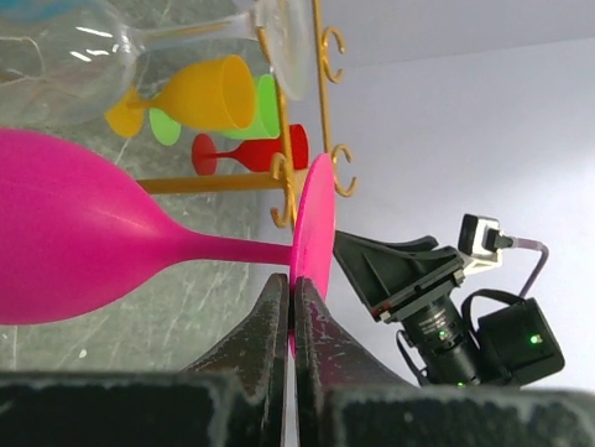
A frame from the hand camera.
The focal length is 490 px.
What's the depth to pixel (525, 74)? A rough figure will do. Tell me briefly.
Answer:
Maybe 909 mm.
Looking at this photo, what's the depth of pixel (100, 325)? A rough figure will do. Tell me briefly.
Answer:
Approximately 565 mm.
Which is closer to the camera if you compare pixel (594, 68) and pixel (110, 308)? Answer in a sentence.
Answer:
Pixel (110, 308) sits closer.
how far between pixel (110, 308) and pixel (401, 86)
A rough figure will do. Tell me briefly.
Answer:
~719 mm
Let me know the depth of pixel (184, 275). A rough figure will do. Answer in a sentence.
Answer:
Its depth is about 730 mm.
